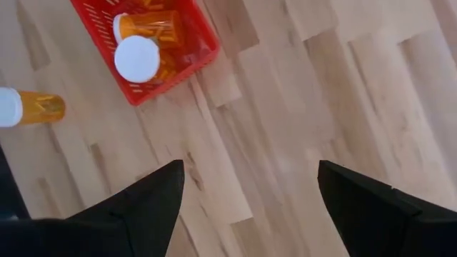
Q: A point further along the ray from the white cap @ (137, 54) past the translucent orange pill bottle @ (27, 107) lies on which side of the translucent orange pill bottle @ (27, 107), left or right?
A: Left
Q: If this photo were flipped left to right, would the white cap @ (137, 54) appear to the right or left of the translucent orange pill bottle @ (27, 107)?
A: Left
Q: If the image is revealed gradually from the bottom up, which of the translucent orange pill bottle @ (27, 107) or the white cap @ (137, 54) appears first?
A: The translucent orange pill bottle
